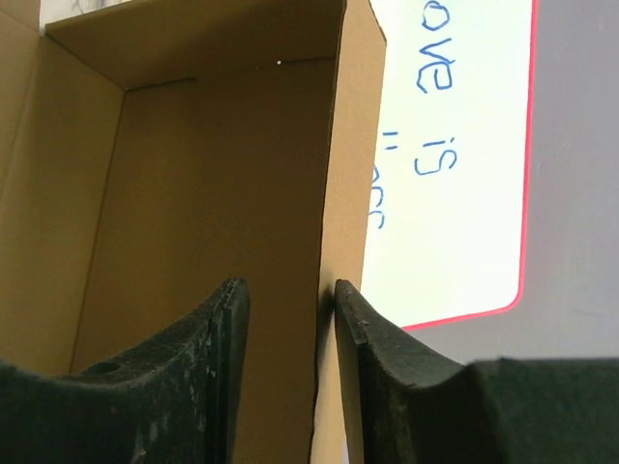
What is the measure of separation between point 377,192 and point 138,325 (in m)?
0.27

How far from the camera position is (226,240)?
0.23 meters

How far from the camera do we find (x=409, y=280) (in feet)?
1.50

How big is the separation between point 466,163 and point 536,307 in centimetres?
20.5

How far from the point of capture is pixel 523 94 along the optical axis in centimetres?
44.1

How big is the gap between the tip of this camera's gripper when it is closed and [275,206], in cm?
8.5

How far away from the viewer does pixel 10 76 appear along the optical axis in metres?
0.22

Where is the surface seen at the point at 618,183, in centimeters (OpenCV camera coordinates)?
(33.9, -5.4, 46.0)

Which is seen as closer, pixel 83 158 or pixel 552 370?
pixel 552 370

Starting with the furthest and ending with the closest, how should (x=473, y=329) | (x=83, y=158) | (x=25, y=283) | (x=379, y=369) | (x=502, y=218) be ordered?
(x=473, y=329), (x=502, y=218), (x=83, y=158), (x=25, y=283), (x=379, y=369)

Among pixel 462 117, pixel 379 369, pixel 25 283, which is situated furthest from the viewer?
pixel 462 117

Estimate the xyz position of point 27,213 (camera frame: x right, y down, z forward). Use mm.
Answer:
(-159, -11, 232)

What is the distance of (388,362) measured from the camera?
0.239ft

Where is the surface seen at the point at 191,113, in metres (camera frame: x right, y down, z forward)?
(-0.072, -0.073, 0.257)

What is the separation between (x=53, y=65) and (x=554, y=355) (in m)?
0.57

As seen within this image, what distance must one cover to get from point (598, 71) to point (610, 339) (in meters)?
0.30

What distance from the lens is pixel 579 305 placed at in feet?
1.59

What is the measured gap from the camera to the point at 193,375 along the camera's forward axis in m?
0.08

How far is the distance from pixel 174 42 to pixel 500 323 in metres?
0.48

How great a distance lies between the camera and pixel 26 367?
236 millimetres

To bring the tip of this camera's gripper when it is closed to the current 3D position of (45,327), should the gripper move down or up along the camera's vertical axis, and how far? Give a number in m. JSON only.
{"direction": "down", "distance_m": 0.037}

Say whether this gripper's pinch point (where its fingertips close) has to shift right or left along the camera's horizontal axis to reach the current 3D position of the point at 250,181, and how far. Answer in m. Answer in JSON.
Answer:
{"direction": "left", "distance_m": 0.026}

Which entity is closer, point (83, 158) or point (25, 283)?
point (25, 283)

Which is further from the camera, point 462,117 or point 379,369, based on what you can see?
point 462,117

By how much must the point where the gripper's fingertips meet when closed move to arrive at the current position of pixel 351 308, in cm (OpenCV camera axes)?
(1.8, 0.1, -3.7)

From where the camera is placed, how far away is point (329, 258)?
0.518 ft

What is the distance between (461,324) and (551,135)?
10.03 inches
